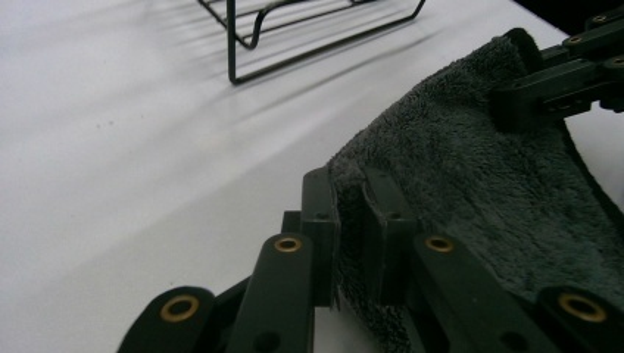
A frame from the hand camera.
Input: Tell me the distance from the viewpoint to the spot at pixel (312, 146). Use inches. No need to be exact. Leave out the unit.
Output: 7
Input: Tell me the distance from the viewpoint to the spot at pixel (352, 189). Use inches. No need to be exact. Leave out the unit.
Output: 4
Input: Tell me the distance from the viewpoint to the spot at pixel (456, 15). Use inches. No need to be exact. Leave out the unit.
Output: 13
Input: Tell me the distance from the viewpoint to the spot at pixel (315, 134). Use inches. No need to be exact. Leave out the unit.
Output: 8
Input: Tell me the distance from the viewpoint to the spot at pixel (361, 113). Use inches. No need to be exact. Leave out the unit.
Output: 8
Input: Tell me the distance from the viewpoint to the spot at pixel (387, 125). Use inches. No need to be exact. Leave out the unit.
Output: 5
